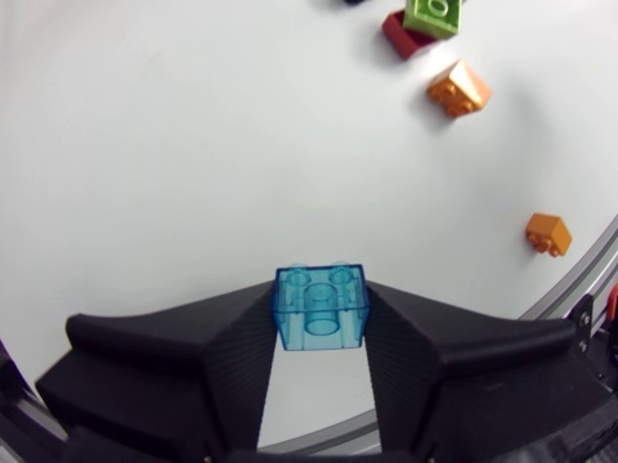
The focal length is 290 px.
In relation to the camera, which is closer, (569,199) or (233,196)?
(233,196)

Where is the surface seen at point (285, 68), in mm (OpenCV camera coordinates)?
(-16, -103, 165)

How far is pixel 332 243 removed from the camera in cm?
18.5

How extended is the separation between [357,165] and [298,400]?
0.601 feet

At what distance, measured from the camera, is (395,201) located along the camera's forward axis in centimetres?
18.4

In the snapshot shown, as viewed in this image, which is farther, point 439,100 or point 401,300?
point 439,100

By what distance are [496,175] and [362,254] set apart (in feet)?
0.399

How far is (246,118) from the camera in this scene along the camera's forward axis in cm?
16.8

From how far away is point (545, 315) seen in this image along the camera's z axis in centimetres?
19.2

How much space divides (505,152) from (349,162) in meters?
0.130

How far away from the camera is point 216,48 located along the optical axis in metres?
0.158

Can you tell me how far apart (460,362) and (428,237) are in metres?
0.164

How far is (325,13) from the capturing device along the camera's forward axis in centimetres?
15.9

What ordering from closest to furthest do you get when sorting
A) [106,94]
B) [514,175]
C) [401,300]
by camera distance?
[401,300]
[106,94]
[514,175]

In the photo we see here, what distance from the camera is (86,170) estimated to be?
0.535ft

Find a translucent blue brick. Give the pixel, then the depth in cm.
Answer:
(321, 309), 9.5 cm

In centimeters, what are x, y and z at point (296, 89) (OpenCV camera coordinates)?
(-0.8, -8.9, 16.7)

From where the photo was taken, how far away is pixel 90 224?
0.557ft
